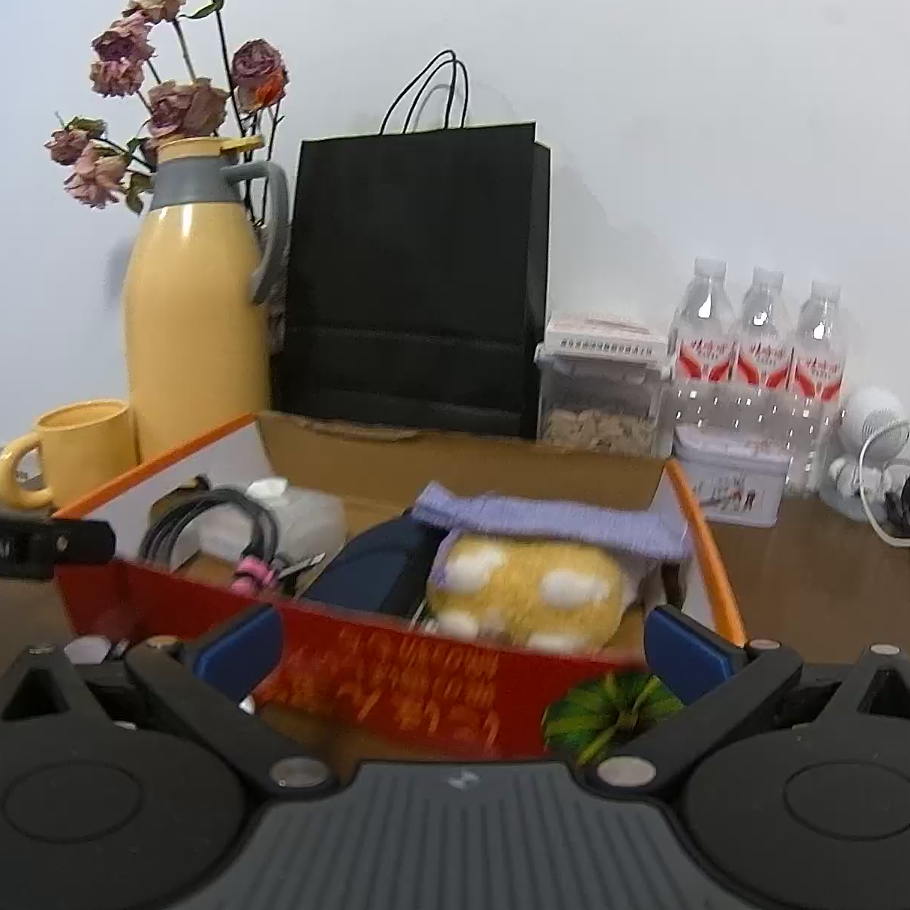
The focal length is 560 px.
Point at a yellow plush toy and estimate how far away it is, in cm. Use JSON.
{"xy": [553, 597], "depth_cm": 24.7}
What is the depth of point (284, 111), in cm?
56.1
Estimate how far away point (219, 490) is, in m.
0.320
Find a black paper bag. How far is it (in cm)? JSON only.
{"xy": [416, 296], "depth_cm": 49.2}
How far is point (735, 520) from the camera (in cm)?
44.5
